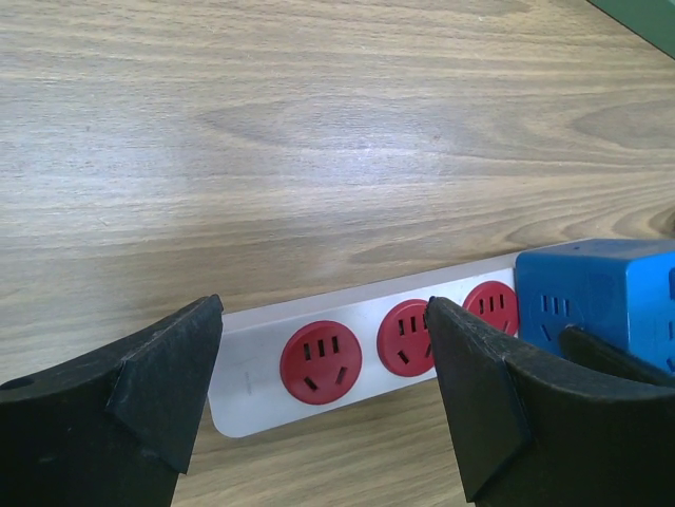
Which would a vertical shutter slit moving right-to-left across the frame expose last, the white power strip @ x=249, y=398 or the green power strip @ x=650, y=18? The white power strip.
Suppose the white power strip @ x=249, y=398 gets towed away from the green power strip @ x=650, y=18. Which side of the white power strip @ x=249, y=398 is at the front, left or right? Left.
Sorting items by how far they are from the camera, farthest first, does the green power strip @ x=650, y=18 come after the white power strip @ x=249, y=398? No.
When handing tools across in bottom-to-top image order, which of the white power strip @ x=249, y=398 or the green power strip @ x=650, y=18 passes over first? The white power strip.
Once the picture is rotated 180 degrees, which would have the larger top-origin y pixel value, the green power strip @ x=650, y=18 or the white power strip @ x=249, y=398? The green power strip.
